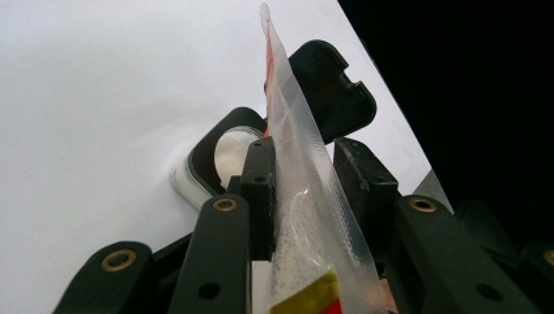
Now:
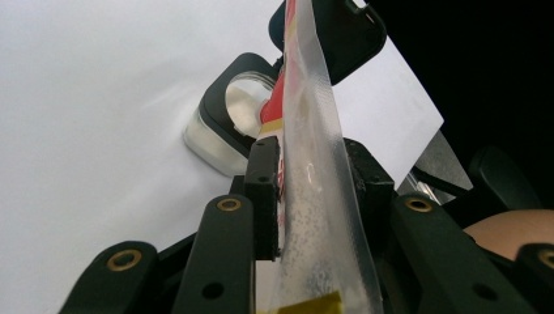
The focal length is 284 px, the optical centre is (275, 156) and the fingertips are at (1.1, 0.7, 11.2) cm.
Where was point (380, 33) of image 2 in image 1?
[371, 109]
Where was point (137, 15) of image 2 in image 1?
[139, 52]
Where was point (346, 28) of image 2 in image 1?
[338, 98]
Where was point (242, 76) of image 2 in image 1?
[235, 129]
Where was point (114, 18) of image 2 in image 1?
[115, 55]
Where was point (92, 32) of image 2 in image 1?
[91, 67]
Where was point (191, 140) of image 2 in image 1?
[178, 185]
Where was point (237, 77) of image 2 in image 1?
[229, 130]
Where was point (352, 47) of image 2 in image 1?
[342, 116]
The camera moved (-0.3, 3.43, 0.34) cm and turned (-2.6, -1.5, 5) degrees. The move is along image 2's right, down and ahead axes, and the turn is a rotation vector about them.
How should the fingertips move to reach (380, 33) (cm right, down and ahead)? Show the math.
Same point in image 1: (371, 109)
Lens distortion: small
Corrected for the turn = (371, 109) rotated by (2.6, 1.5, -5) degrees = (375, 86)
Disparity in y = 86 − 33 = 53 px
Pixels from centre = 86 − 156 = -70 px
Depth = (focal length × move down − pixels from centre × move ahead) ÷ disparity = (284 × 3.43 − (-70) × 0.34) ÷ 53 = (974.12 − (-23.8)) ÷ 53 = 997.92 ÷ 53 = 18.8 cm
Right of the camera = (x − centre x) × depth ÷ focal length = (380 − 275) × 18.8 ÷ 284 = 7.0 cm
Down from the camera = (y − centre y) × depth ÷ focal length = (33 − 156) × 18.8 ÷ 284 = -8.1 cm
From the fingertips = (right, down, depth) − fingertips = (7.0, -8.1, 18.8) − (1.1, 0.7, 11.2) = (5.9, -8.8, 7.6) cm
Between the fingers? no
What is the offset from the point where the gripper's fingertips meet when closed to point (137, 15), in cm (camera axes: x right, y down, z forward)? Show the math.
Same point in image 1: (139, 52)
Lens distortion: small
Corrected for the turn = (139, 52) rotated by (2.6, 1.5, -5) degrees = (137, 51)
Disparity in y = 51 − 15 = 36 px
Pixels from centre = 51 − 156 = -105 px
Depth = (focal length × move down − pixels from centre × move ahead) ÷ disparity = (284 × 3.43 − (-105) × 0.34) ÷ 36 = (974.12 − (-35.7)) ÷ 36 = 1009.82 ÷ 36 = 28.1 cm
Right of the camera ≈ -13.8 cm
Down from the camera ≈ -14.1 cm
From the fingertips = (right, down, depth) − fingertips = (-13.8, -14.1, 28.1) − (1.1, 0.7, 11.2) = (-14.9, -14.8, 16.9) cm
Between the fingers? no
